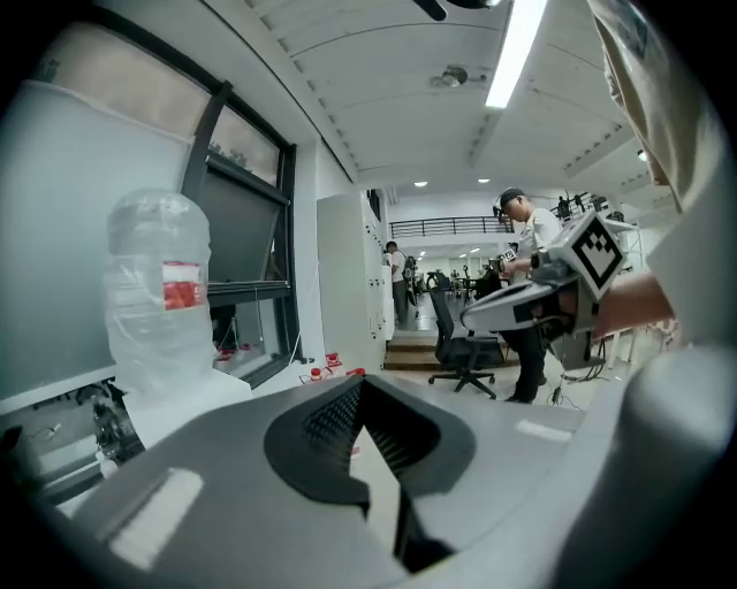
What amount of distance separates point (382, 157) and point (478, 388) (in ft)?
9.87

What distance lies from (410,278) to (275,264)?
2228 millimetres

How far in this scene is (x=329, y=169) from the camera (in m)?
1.64

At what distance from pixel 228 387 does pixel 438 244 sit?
789.4cm

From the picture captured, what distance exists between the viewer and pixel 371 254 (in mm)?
1491

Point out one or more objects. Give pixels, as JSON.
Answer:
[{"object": "bottle", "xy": [160, 292]}]

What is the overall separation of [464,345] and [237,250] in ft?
6.03

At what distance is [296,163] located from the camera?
4.586 ft

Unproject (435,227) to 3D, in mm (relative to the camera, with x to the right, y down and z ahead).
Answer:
(3142, -2782, 6974)

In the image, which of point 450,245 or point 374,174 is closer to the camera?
point 374,174

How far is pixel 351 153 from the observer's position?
6.619 ft

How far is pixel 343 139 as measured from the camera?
172.6cm

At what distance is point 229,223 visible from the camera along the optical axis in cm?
94.6

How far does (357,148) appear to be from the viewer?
1.93 metres

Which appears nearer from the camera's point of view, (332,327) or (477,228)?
(332,327)

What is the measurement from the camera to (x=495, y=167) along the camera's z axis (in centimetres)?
192.1

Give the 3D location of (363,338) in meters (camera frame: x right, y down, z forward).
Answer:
(0.002, 0.380, 1.366)

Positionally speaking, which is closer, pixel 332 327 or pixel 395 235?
pixel 332 327
